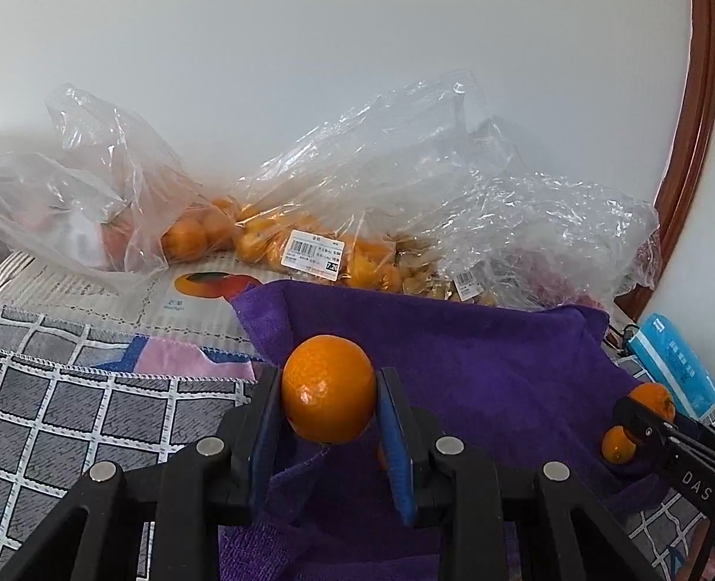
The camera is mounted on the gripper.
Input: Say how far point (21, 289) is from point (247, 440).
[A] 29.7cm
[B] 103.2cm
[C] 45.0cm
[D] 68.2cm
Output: [A]
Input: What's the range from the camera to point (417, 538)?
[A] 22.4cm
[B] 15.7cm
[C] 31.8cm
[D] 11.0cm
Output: [B]
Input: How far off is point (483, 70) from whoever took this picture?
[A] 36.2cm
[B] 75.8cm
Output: [A]
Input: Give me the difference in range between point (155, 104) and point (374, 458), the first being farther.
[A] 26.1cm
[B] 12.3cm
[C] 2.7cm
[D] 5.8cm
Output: [B]
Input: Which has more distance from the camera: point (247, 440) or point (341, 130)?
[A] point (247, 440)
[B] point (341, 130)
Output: [B]
